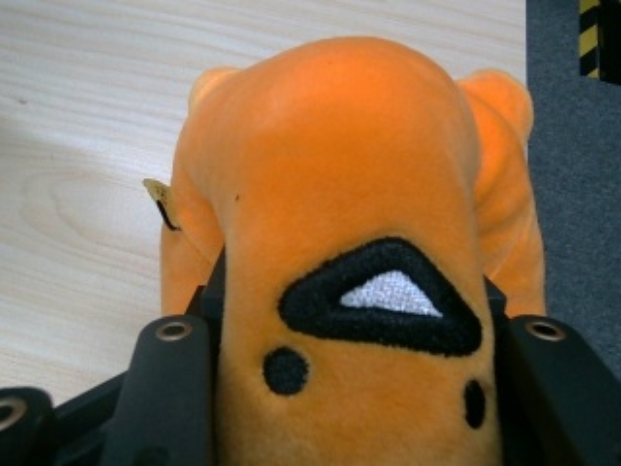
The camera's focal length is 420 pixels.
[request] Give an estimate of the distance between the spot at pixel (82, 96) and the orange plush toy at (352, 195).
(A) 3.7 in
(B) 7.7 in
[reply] (B)
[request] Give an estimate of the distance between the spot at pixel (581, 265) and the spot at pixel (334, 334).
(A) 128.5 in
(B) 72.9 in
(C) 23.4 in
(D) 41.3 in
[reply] (D)
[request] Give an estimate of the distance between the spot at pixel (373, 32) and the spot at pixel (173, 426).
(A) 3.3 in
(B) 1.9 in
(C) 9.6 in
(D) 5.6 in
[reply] (C)
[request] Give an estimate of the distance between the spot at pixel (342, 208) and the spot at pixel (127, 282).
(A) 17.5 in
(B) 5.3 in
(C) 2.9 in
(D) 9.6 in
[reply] (B)
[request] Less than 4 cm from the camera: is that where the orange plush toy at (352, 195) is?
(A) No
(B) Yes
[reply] (A)
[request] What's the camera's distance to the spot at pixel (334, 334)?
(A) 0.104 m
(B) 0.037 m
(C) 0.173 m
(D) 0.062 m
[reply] (D)
